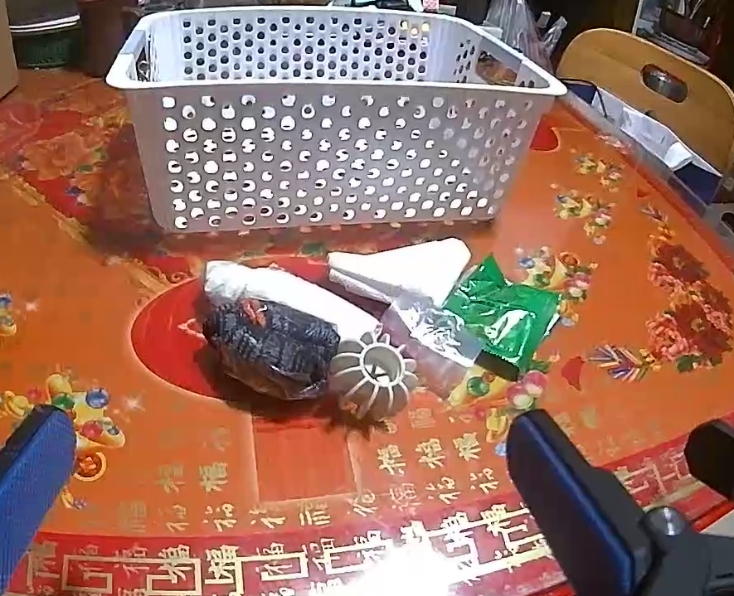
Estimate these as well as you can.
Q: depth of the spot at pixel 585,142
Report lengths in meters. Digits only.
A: 0.575
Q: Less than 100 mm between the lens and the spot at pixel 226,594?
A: nope
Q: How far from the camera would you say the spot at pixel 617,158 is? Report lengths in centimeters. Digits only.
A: 55.8
